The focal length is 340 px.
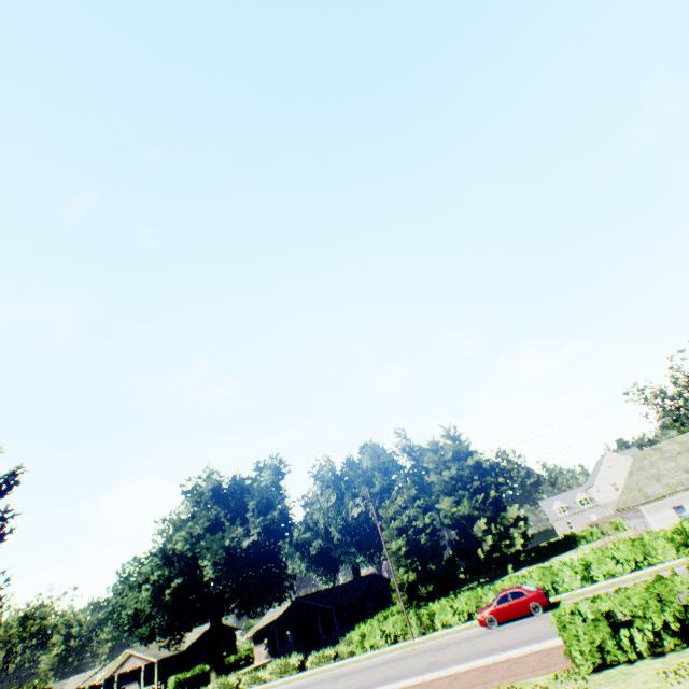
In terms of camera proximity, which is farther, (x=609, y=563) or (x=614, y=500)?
(x=614, y=500)

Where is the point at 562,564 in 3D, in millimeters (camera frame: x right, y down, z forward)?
(16849, 17015, 26625)

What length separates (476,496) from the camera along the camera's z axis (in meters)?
59.4

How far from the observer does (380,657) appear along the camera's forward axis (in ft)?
84.4

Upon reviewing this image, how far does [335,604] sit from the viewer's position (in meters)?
42.2

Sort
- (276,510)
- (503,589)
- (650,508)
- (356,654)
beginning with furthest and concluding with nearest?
(276,510) > (650,508) > (356,654) > (503,589)

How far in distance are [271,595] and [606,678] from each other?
127 ft

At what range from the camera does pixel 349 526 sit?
5500 cm

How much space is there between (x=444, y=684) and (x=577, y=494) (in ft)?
260

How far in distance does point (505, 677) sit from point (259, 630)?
51.2 meters

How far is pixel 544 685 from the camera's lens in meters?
12.2

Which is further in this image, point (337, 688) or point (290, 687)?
point (290, 687)

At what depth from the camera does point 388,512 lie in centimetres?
4344

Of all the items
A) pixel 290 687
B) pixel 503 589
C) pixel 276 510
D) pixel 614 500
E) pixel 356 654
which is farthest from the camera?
pixel 614 500

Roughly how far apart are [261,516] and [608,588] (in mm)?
33185

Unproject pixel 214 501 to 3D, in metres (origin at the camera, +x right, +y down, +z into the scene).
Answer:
(-18.09, 21.84, 48.03)

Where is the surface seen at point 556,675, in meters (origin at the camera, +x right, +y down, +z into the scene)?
(7.74, 12.11, 12.60)

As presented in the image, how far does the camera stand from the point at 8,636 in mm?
62219

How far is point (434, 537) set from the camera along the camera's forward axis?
52.2 m

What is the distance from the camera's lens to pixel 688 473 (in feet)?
106

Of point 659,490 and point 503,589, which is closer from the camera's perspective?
point 503,589

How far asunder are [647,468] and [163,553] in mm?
52635

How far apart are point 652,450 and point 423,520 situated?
3176cm
